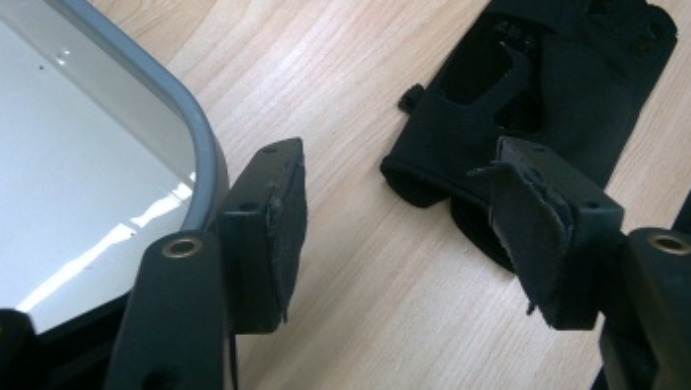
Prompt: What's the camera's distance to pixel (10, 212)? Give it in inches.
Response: 7.2 inches

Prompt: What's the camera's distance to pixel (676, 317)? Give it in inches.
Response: 2.1 inches

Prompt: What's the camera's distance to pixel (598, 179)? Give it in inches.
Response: 7.4 inches

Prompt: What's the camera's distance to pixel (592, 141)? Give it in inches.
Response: 7.4 inches

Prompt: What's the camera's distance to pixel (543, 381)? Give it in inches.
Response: 6.9 inches

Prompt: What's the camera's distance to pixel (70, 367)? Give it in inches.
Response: 2.6 inches

